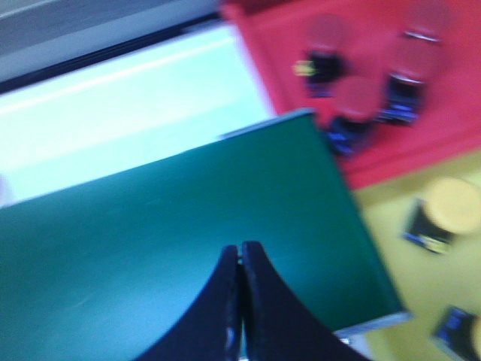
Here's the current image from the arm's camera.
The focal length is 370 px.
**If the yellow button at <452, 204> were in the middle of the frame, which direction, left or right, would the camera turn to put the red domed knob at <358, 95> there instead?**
left

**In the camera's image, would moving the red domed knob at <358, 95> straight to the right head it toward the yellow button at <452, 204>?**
yes

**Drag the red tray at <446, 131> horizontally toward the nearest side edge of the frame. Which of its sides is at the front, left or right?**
right

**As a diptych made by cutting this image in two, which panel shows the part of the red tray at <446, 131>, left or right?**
right

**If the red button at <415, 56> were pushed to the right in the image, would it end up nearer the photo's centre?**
no

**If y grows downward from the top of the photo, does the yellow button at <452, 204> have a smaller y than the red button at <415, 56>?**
no

